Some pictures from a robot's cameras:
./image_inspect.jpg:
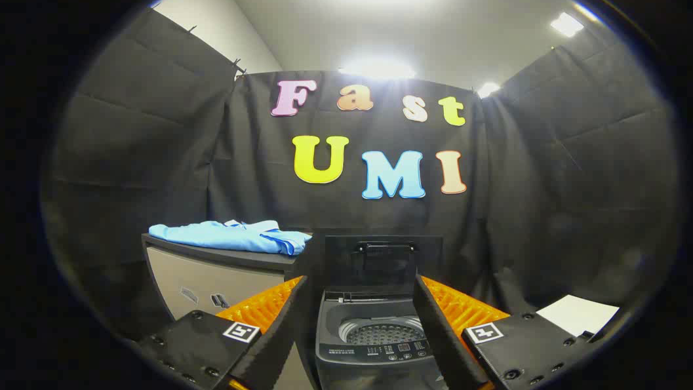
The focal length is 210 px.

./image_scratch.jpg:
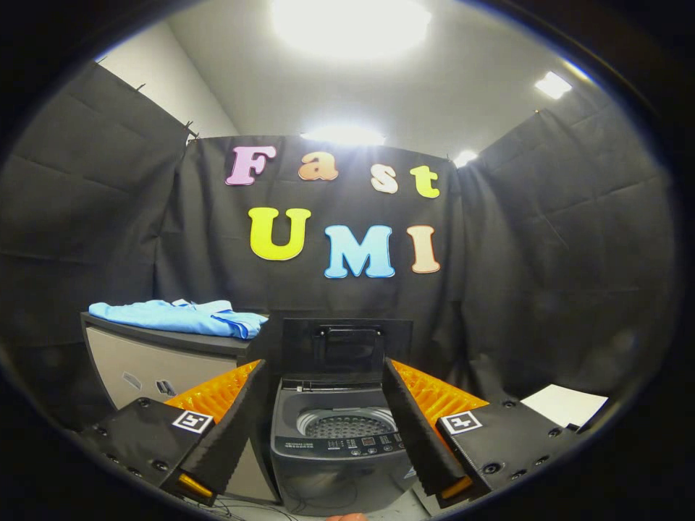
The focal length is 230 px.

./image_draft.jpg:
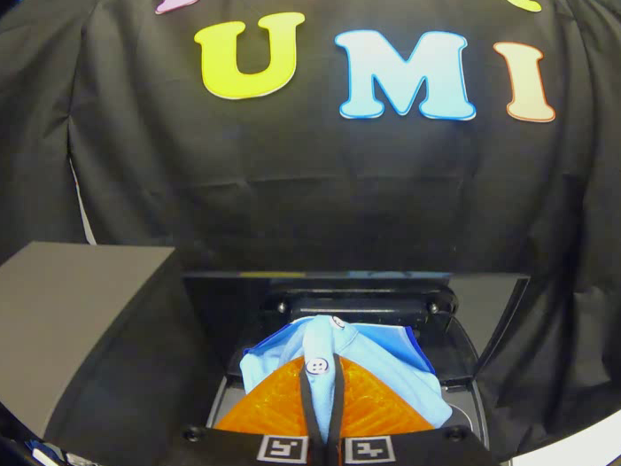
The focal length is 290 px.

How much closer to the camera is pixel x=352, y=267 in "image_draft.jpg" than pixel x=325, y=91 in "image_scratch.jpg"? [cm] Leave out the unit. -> 71.0
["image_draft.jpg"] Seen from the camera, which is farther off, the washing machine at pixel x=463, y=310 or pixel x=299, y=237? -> pixel x=299, y=237
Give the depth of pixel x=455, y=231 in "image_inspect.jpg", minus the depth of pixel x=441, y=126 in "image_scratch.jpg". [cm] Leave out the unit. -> -80.2
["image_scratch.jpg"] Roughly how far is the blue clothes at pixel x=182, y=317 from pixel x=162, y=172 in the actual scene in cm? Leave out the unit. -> 102.1
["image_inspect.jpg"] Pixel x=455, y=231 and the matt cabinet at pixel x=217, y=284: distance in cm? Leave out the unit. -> 113.7
